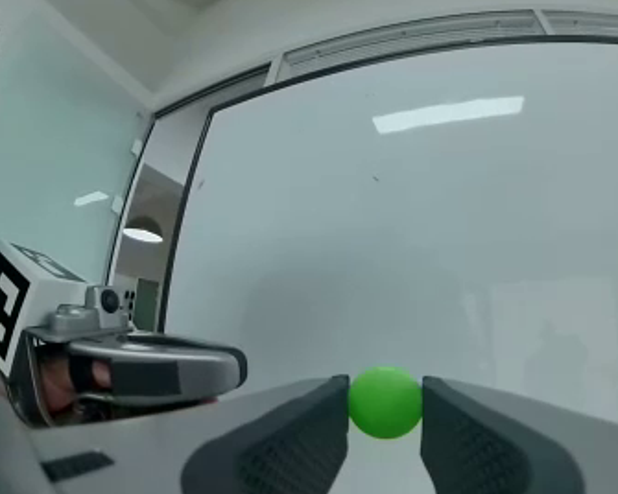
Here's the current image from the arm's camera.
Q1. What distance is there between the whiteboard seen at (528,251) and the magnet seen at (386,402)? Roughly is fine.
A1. approximately 11 inches

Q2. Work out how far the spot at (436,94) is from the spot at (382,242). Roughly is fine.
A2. approximately 10 inches

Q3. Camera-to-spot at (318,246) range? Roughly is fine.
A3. approximately 16 inches

